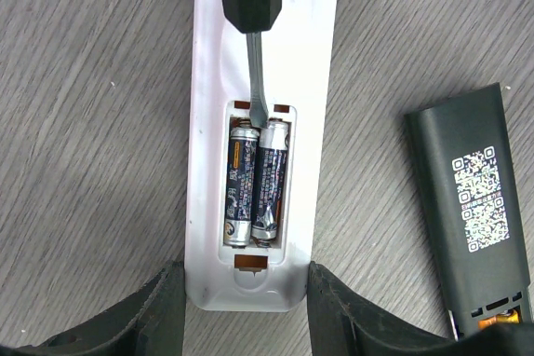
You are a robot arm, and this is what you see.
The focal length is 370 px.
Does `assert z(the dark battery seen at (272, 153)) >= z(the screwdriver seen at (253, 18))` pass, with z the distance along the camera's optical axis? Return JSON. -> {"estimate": "yes"}
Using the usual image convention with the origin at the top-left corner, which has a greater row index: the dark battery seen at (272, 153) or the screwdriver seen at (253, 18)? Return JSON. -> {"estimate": "the dark battery"}
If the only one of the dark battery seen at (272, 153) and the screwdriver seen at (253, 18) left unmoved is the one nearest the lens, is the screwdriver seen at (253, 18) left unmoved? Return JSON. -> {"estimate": "yes"}
